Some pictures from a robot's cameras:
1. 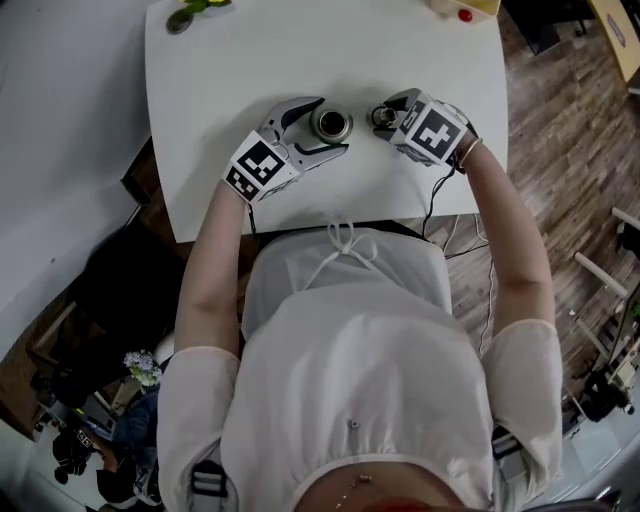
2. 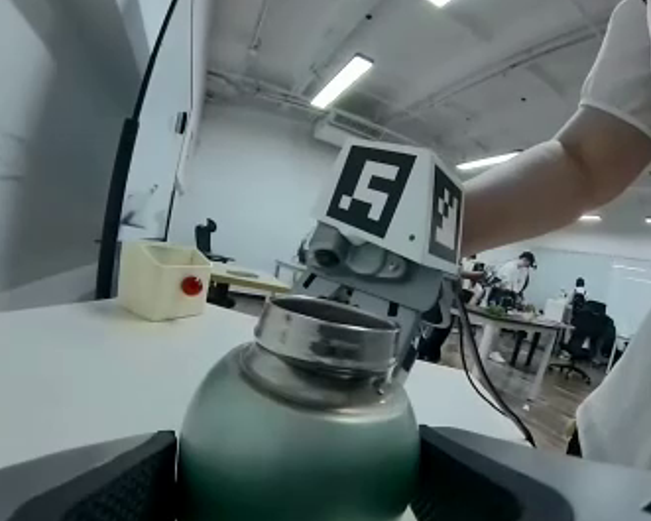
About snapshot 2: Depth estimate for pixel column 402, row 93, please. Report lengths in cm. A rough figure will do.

Approximately 409cm.

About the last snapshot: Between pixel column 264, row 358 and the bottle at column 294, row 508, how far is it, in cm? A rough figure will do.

Approximately 4cm.

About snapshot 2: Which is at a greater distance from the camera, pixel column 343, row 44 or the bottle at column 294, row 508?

Pixel column 343, row 44.

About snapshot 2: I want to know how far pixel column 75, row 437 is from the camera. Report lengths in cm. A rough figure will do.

Approximately 13cm.

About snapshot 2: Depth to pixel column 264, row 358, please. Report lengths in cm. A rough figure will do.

Approximately 8cm.

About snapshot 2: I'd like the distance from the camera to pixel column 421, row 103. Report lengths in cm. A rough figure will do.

Approximately 415cm.

